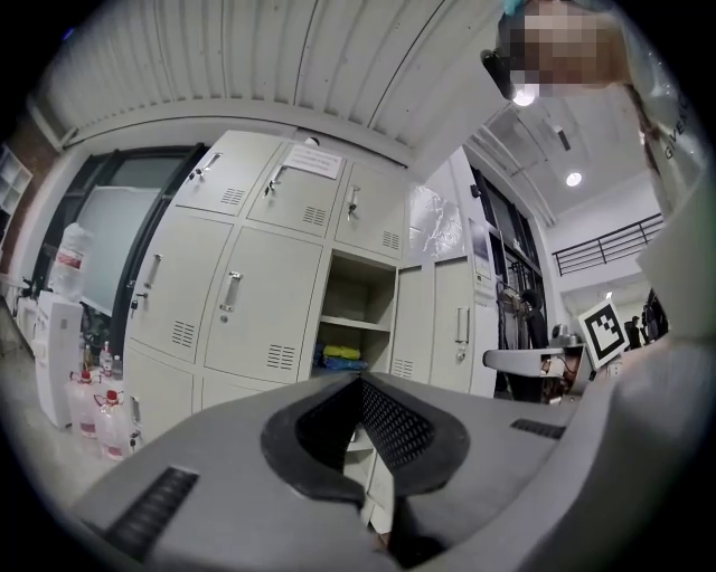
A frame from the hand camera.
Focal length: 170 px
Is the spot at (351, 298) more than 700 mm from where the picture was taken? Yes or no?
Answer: Yes
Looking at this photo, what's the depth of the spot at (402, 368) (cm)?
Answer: About 49.2 cm from the camera.
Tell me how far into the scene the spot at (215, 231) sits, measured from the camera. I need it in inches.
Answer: The spot at (215, 231) sits about 16.4 in away.
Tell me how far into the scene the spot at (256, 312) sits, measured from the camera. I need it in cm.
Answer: It's 42.1 cm away.
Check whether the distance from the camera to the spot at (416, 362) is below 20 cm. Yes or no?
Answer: No
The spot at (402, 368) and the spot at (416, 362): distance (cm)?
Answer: Roughly 5.9 cm.
